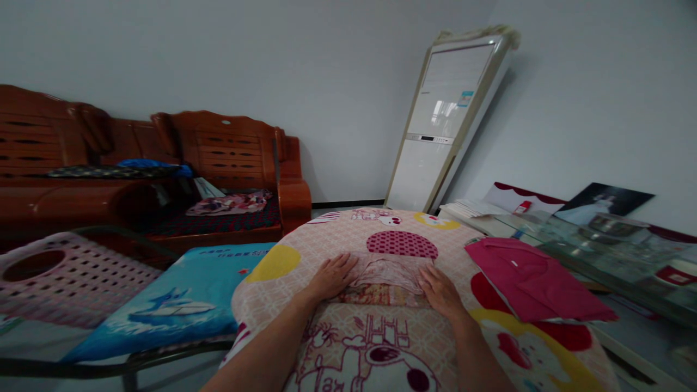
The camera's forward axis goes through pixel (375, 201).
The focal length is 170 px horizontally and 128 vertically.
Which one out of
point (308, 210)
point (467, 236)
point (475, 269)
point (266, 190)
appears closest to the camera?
point (475, 269)

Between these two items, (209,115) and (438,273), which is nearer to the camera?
(438,273)

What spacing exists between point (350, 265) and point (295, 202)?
588 millimetres

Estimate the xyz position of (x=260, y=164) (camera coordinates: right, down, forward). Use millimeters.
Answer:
(-778, -333, 1163)

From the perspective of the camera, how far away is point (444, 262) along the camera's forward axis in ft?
1.83

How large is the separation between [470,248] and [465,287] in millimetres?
173

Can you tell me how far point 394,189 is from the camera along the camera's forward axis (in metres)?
1.93

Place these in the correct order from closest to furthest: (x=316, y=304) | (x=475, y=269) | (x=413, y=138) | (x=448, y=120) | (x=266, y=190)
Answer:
(x=316, y=304) < (x=475, y=269) < (x=266, y=190) < (x=413, y=138) < (x=448, y=120)

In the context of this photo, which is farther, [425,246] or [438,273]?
[425,246]

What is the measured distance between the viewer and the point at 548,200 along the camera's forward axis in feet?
3.74

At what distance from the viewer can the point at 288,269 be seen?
44.7 centimetres

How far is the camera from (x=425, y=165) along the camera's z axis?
6.079 feet

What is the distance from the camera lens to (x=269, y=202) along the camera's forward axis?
1.09m

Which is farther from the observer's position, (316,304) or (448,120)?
(448,120)

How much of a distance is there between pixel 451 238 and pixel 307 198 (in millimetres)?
733

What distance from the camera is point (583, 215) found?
2.995ft

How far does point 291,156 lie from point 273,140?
0.523 ft

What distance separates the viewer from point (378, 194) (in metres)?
1.84

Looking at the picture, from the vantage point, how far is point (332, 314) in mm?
352

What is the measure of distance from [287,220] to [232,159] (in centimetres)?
71.9

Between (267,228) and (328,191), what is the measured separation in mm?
1054

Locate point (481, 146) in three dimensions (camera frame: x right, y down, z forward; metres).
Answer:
(0.866, -0.588, 1.380)

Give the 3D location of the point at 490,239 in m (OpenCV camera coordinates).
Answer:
(0.380, 0.168, 0.561)
